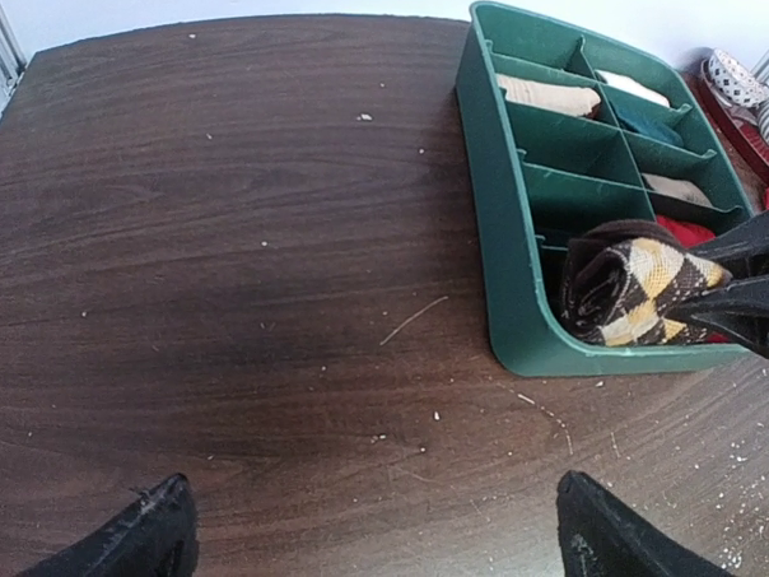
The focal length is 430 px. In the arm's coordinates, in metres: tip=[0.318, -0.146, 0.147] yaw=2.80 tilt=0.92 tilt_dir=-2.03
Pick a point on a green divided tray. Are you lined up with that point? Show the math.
Green divided tray: pixel (555, 175)
Spot straight below the gripper: (342, 494)
Error right in the image ≈ 0.125 m
Error up in the image ≈ 0.181 m
Image right, in the arm's axes = (cos(yaw), sin(yaw)) = (cos(2.80), sin(2.80)) = (-0.942, 0.335)
Image up, in the arm's axes = (-sin(yaw), cos(yaw)) = (-0.335, -0.942)
Move = error right × image right + error up × image up = 0.125 × (-0.942, 0.335) + 0.181 × (-0.335, -0.942) = (-0.178, -0.129) m
New position = tip + move = (0.318, -0.146) + (-0.178, -0.129) = (0.140, -0.275) m
Distance to move = √((-0.178)² + (-0.129)²) = 0.220 m
Lined up (within 0.02 m)? 0.220 ≥ 0.02, so no
